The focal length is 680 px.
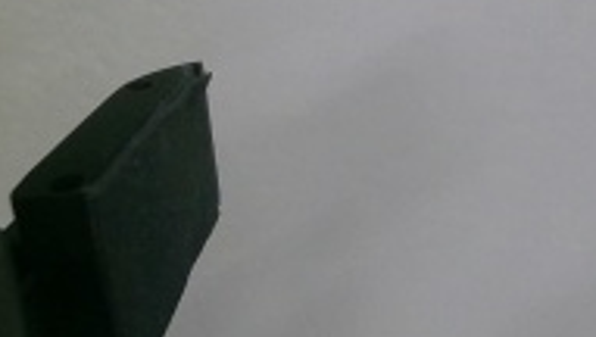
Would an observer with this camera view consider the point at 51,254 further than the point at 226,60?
No

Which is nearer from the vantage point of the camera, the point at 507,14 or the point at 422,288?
the point at 422,288

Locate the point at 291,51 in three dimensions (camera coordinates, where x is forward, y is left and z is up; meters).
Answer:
(0.178, 0.001, 0.031)

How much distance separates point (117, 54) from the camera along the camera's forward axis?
16.8 cm

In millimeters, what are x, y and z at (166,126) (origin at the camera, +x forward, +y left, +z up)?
(93, 17, 6)

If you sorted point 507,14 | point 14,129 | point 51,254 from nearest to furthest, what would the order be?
1. point 51,254
2. point 14,129
3. point 507,14

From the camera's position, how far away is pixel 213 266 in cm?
15.6

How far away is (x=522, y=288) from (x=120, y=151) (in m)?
0.120

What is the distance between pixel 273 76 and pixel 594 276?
0.327ft

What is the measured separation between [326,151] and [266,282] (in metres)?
0.036

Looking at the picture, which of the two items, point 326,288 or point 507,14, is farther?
point 507,14

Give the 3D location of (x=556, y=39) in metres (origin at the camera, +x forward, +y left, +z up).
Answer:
(0.197, -0.079, 0.040)

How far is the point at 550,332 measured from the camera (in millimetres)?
166

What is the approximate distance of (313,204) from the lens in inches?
6.49

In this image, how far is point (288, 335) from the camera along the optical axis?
0.153 metres

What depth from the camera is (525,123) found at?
0.607 ft

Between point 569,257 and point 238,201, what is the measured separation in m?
0.088

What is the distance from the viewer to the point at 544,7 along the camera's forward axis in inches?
7.89

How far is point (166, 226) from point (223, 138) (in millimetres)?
74

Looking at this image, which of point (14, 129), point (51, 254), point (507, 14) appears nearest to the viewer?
point (51, 254)

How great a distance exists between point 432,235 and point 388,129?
0.097ft

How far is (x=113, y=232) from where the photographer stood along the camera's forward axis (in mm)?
79

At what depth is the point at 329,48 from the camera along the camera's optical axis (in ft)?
0.591
